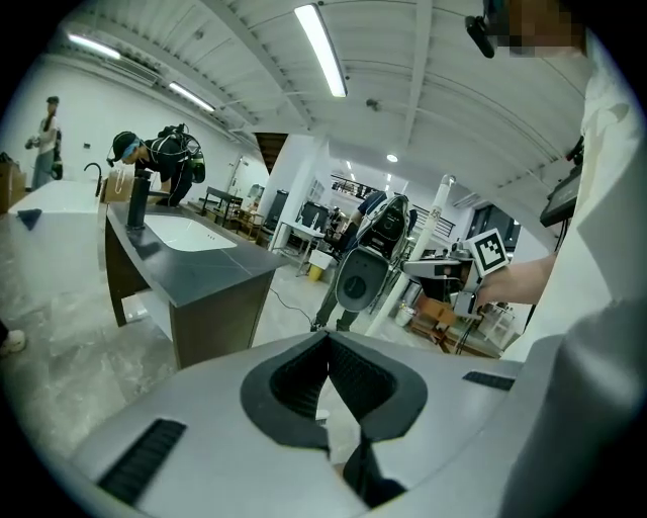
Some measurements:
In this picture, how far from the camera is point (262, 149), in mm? 3745
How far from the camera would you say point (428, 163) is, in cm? 220.3
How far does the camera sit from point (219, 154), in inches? 136.5
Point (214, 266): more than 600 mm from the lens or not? No
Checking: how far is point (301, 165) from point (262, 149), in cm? 234.4
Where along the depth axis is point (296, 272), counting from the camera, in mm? 2581
